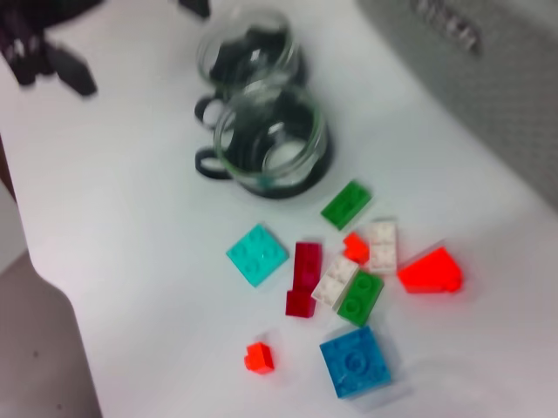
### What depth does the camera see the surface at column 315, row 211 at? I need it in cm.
36.1 cm

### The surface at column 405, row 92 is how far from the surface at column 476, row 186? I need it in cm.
9.0 cm

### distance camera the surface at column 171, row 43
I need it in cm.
48.9 cm

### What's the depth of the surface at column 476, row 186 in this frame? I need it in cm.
33.0 cm

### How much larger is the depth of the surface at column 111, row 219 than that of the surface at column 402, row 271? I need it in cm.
11.0 cm

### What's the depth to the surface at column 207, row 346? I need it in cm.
34.5 cm

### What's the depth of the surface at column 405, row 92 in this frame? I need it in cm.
37.7 cm

